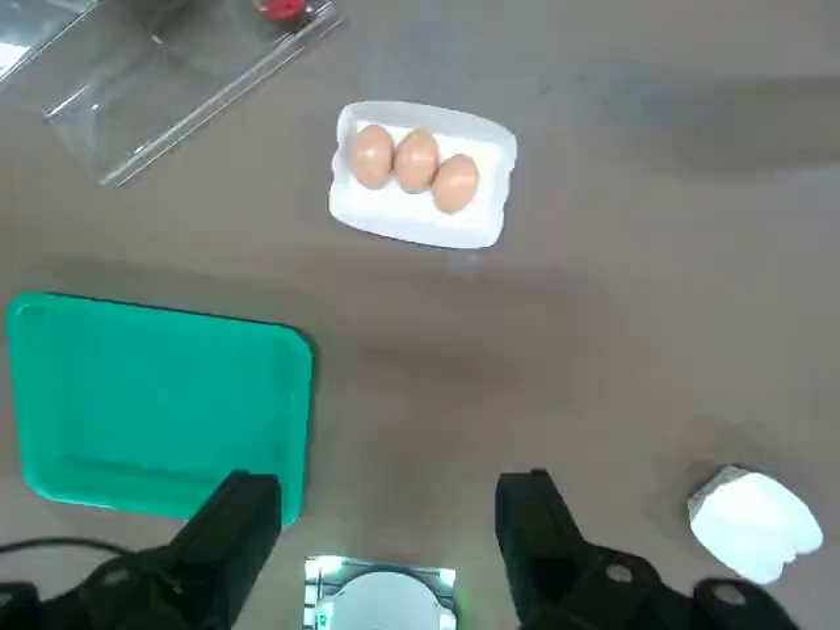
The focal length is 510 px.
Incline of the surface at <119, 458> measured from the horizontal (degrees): 2
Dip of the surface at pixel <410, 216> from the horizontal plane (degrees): 5
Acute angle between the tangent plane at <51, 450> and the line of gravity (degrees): 65
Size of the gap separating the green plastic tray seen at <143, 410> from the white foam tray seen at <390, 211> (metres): 0.13
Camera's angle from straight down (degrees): 17
